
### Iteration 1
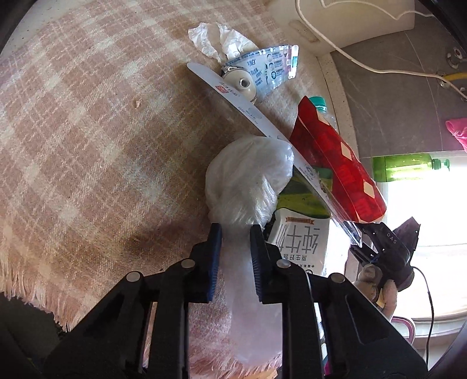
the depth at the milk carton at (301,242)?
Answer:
13.2 centimetres
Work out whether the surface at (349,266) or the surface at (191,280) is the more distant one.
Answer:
the surface at (349,266)

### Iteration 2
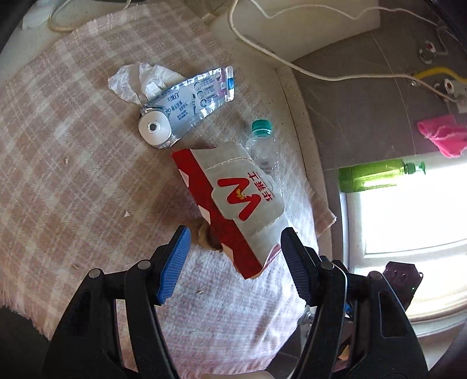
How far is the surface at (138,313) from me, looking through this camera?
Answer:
4.6 centimetres
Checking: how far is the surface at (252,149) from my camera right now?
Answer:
27.8 centimetres
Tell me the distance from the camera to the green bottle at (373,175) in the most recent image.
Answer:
40.8 centimetres
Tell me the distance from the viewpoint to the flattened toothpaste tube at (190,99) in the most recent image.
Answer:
20.4 centimetres

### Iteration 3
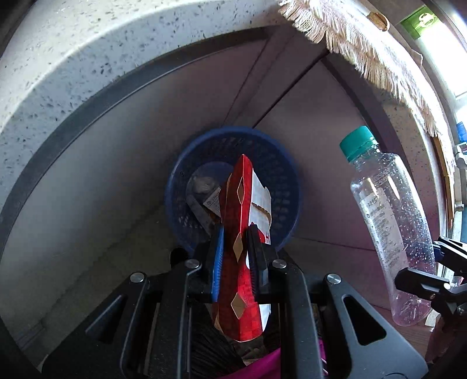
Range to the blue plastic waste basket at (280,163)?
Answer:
35.2 centimetres
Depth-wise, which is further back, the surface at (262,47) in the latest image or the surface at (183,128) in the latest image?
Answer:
the surface at (183,128) in the latest image
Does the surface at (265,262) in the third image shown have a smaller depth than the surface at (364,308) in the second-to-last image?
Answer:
no
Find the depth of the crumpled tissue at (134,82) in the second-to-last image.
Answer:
14.9 centimetres
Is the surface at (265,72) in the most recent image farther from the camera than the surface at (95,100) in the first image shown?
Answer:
yes
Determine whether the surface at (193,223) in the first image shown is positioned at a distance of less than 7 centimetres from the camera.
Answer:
no
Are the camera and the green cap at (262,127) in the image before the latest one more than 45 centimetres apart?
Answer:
no
